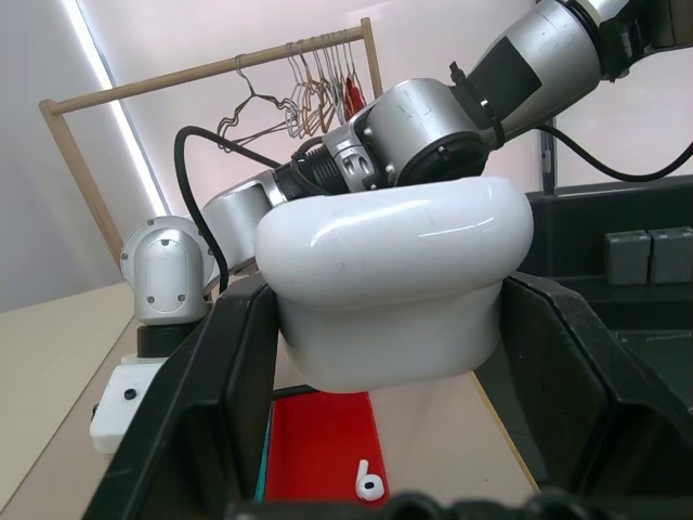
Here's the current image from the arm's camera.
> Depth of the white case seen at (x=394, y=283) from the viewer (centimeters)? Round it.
8 cm
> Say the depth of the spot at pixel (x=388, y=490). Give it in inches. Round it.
11 in
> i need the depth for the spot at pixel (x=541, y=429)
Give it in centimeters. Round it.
8 cm
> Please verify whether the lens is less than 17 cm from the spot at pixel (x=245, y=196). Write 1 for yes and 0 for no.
0
